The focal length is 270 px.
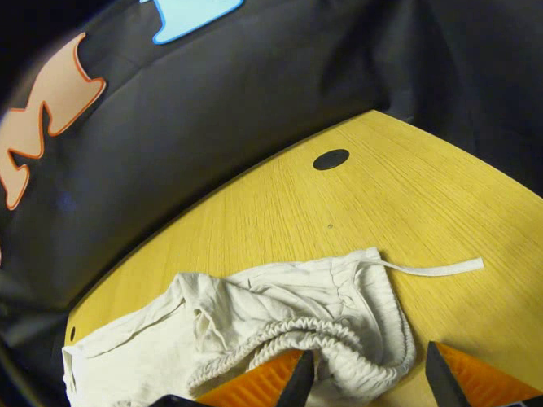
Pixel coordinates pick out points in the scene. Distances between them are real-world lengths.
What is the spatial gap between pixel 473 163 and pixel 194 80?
403 millimetres

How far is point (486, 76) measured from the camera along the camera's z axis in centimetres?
30.9

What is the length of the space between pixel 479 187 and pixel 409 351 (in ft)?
0.607

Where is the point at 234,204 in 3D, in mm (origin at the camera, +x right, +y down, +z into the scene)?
(-54, 1, 379)

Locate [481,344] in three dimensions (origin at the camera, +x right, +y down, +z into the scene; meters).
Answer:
(0.119, 0.096, 0.095)

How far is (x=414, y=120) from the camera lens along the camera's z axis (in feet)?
1.423

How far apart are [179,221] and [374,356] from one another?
40.8cm

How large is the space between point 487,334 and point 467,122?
1.649ft

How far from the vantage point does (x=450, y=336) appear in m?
0.112

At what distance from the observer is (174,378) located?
192 mm

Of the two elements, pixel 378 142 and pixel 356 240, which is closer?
pixel 356 240

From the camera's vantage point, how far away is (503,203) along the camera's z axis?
161 millimetres

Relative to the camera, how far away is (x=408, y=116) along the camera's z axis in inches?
16.88

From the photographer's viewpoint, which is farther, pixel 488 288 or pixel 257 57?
pixel 257 57

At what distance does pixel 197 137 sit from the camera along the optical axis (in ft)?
1.344

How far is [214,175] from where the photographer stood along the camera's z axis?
1.503 ft

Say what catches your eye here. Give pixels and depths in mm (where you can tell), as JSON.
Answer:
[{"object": "gathered waistband", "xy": [330, 351]}, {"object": "drawstring", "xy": [435, 271], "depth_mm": 153}]

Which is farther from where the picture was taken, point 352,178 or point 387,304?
point 352,178
